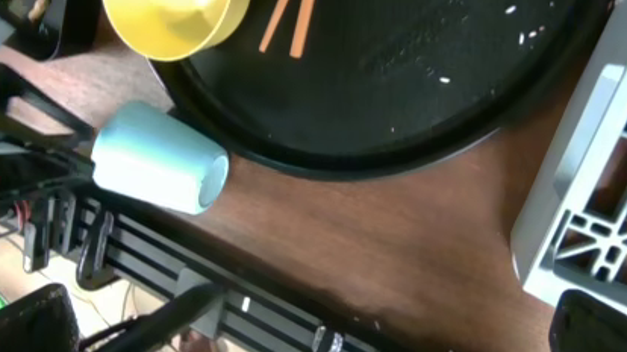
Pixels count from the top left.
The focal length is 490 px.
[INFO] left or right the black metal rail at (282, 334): left
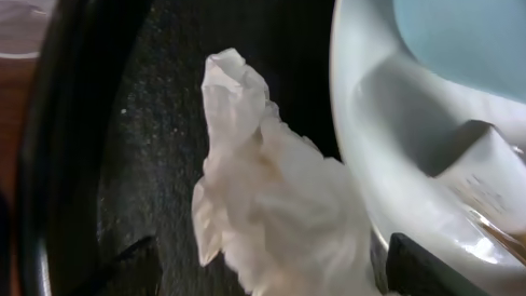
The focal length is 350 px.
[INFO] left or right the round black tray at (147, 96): left
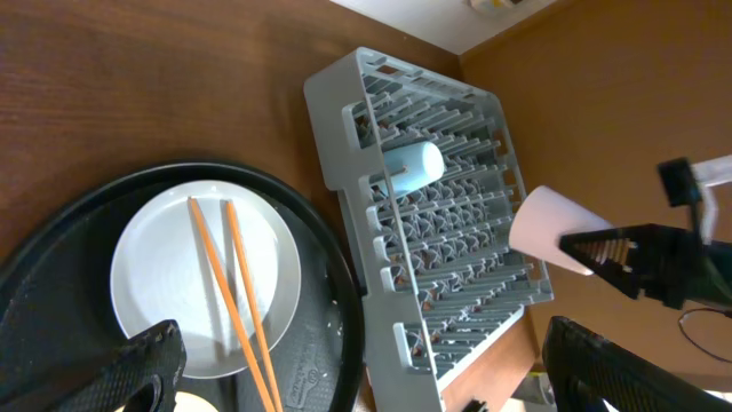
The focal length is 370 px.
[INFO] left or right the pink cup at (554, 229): right
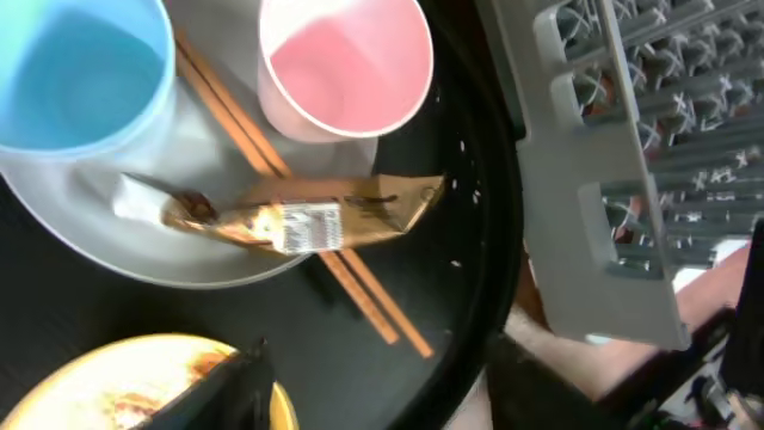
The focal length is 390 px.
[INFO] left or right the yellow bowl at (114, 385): left
